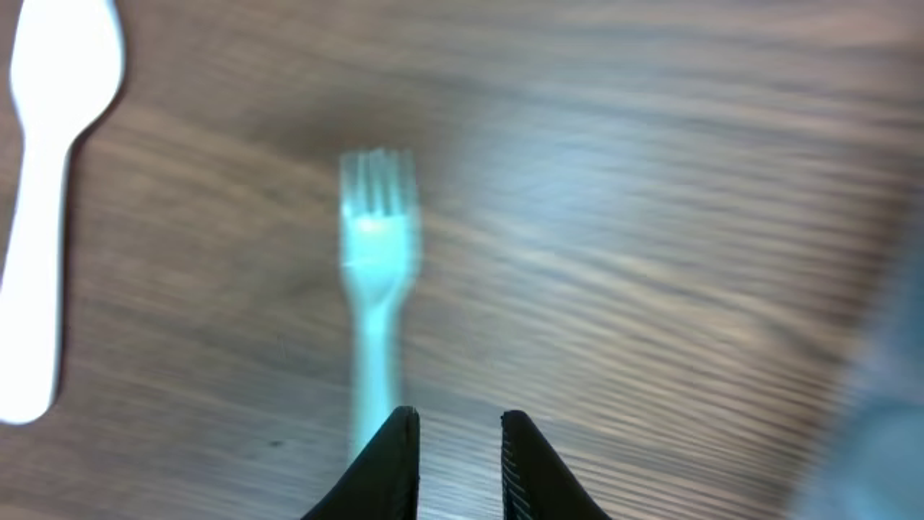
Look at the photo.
(1) Measured horizontally, which is nearer the right border of the photo: the pale utensil at pixel (68, 48) or the light blue fork at pixel (380, 221)?
Solution: the light blue fork
(2) Which should a helper touch first if told to work through the objects from left to right in this photo, the light blue fork at pixel (380, 221) or the pale utensil at pixel (68, 48)?
Solution: the pale utensil
